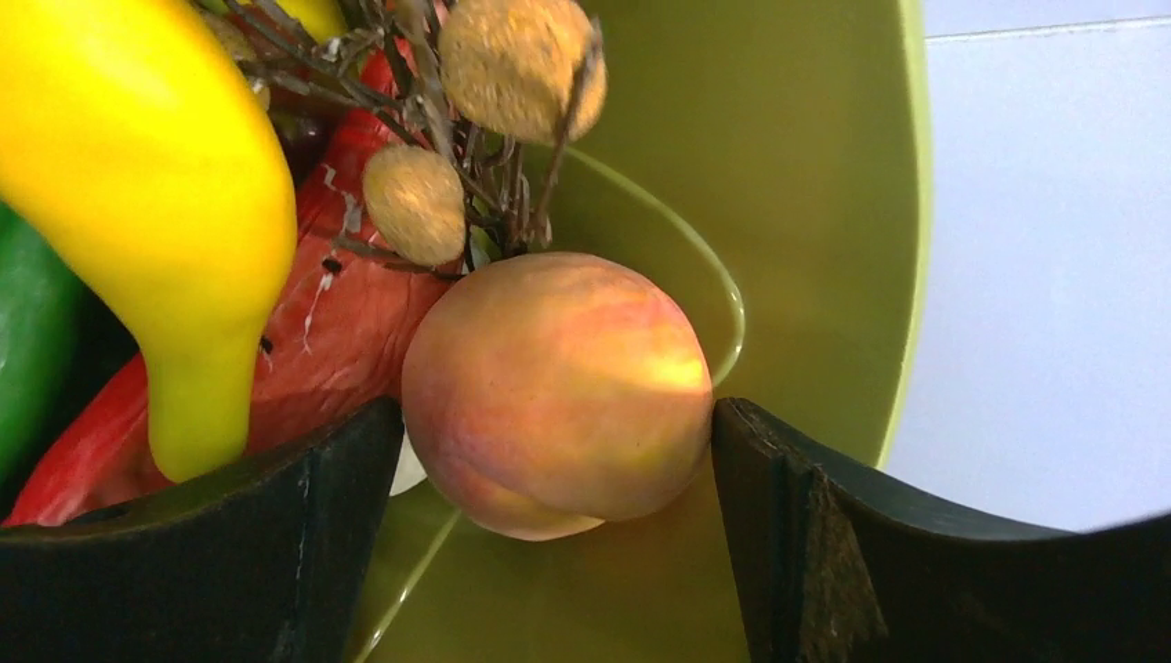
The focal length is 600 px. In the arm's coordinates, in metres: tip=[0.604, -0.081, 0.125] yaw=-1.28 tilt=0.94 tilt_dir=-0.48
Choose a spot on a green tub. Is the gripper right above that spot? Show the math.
Green tub: at (746, 176)
Going straight down, the gripper lands at: (553, 406)
Gap right in the picture ~ 0.027 m
Gap up in the picture ~ 0.056 m
Picture right, in the arm's axes = (cos(yaw), sin(yaw)) = (cos(-1.28), sin(-1.28)) = (0.287, -0.958)
Picture up, in the arm's axes = (-sin(yaw), cos(yaw)) = (0.958, 0.287)
Move = gap right * picture right + gap up * picture up = 0.027 * (0.287, -0.958) + 0.056 * (0.958, 0.287) = (0.061, -0.010) m
Target = tip + move = (0.604, -0.081) + (0.061, -0.010) = (0.665, -0.091) m
Distance to move = sqrt(0.061**2 + (-0.010)**2) = 0.062 m
Lined up (within 0.02 m)? 0.062 >= 0.02, so no
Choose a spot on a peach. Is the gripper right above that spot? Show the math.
Peach: at (558, 380)
Going straight down, the gripper lands at: (553, 406)
Gap right in the picture ~ -0.017 m
Gap up in the picture ~ 0.017 m
Picture right, in the arm's axes = (cos(yaw), sin(yaw)) = (cos(-1.28), sin(-1.28)) = (0.287, -0.958)
Picture up, in the arm's axes = (-sin(yaw), cos(yaw)) = (0.958, 0.287)
Move = gap right * picture right + gap up * picture up = -0.017 * (0.287, -0.958) + 0.017 * (0.958, 0.287) = (0.011, 0.021) m
Target = tip + move = (0.604, -0.081) + (0.011, 0.021) = (0.615, -0.060) m
Distance to move = sqrt(0.011**2 + 0.021**2) = 0.024 m
Lined up (within 0.02 m)? 0.024 >= 0.02, so no
